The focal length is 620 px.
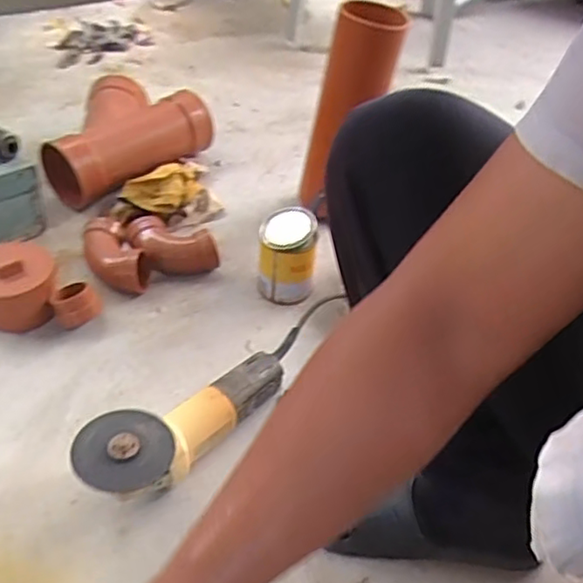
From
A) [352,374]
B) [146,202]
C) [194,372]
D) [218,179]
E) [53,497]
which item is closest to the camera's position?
[352,374]

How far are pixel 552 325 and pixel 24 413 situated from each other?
24.86 inches

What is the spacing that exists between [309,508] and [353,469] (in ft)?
0.107

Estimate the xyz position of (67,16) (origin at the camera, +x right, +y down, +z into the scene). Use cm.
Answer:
(-49.4, -60.5, 141.5)

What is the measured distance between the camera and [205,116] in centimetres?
109.0

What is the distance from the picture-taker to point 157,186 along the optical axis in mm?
980

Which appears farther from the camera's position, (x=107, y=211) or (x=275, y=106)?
(x=275, y=106)

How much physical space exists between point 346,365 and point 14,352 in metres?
0.609

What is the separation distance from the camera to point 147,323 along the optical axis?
2.808 ft

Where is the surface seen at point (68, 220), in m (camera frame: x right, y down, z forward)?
(-0.358, -0.113, 1.009)

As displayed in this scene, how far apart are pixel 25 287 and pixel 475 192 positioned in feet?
2.107

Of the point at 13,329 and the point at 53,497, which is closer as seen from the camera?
the point at 53,497

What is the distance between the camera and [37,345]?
81.9cm

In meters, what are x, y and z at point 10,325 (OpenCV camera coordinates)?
(-0.371, 0.045, 0.819)

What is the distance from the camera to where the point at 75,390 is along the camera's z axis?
0.762m

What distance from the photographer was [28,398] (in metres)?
0.757

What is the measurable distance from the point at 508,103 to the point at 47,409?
1.116 metres

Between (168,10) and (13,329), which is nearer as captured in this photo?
(13,329)

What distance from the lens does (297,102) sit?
1.283m

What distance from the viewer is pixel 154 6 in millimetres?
1448

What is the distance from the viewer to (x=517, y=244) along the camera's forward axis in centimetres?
29.1

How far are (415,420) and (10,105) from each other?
120.6 centimetres

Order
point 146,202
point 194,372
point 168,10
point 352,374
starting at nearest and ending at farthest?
point 352,374 < point 194,372 < point 146,202 < point 168,10
